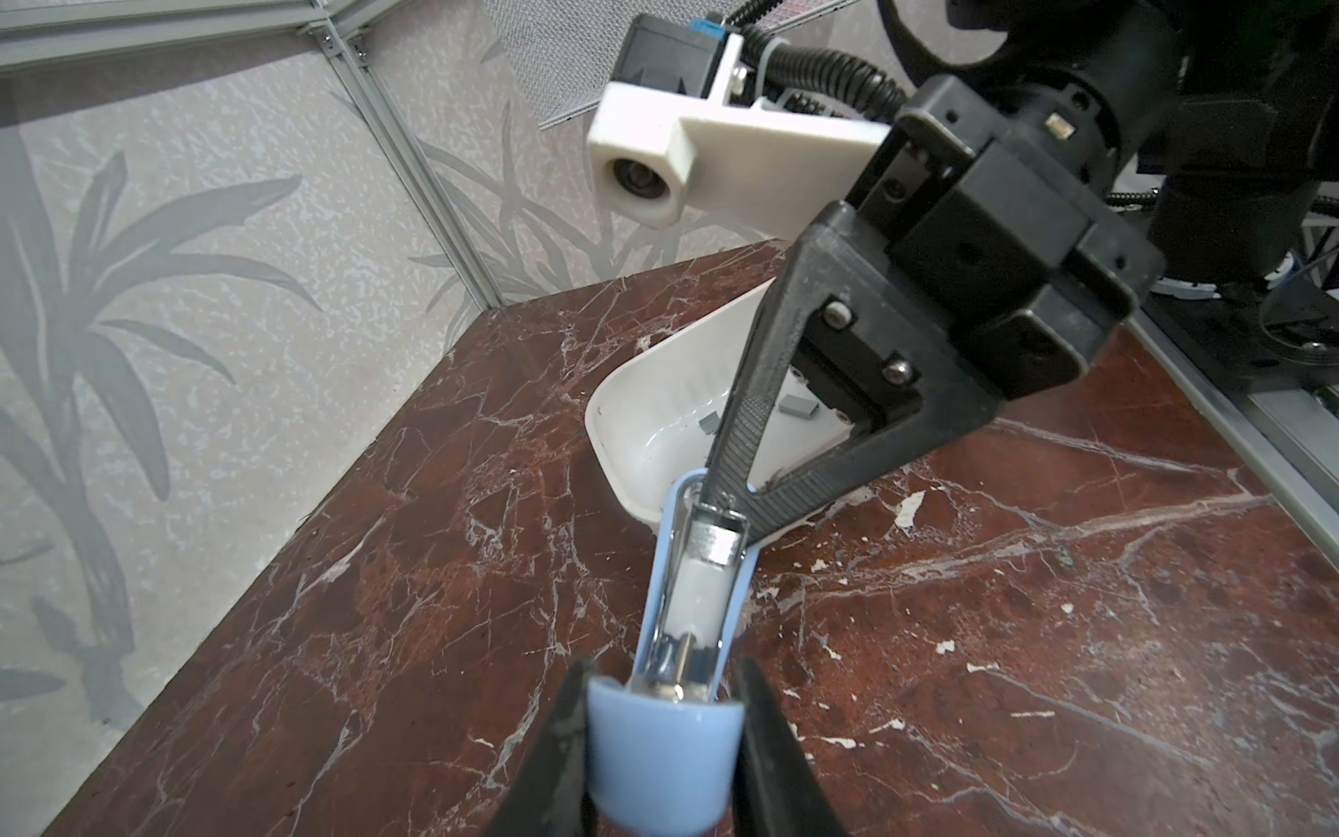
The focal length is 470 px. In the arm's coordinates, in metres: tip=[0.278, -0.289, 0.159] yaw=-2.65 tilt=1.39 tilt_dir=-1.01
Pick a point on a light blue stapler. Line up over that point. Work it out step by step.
Light blue stapler: at (664, 754)
Where the gripper would land: (667, 693)
Offset right in the picture ≈ 0.008 m
Offset up in the picture ≈ -0.018 m
Picture right, in the arm's axes = (cos(yaw), sin(yaw)) = (cos(-2.65), sin(-2.65)) = (-0.882, -0.472)
Picture up, in the arm's axes = (-sin(yaw), cos(yaw)) = (0.472, -0.882)
Move = offset right × picture right + offset up × picture up = 0.008 × (-0.882, -0.472) + (-0.018) × (0.472, -0.882) = (-0.016, 0.012) m
Goal = tip + move = (0.278, -0.289) + (-0.016, 0.012) = (0.262, -0.277) m
Distance to move = √((-0.016)² + 0.012²) = 0.02000 m
Lined up before moving (within 0.02 m)? 0.02000 ≥ 0.02, so no
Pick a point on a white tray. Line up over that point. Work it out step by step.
White tray: at (637, 405)
Where the gripper would land: (667, 693)
Offset right in the picture ≈ -0.060 m
Offset up in the picture ≈ 0.250 m
Picture right, in the arm's axes = (cos(yaw), sin(yaw)) = (cos(-2.65), sin(-2.65)) = (-0.882, -0.472)
Picture up, in the arm's axes = (-sin(yaw), cos(yaw)) = (0.472, -0.882)
Move = offset right × picture right + offset up × picture up = -0.060 × (-0.882, -0.472) + 0.250 × (0.472, -0.882) = (0.171, -0.192) m
Goal = tip + move = (0.278, -0.289) + (0.171, -0.192) = (0.449, -0.481) m
Distance to move = √(0.171² + (-0.192)²) = 0.257 m
Lined up before moving (within 0.02 m)? 0.257 ≥ 0.02, so no
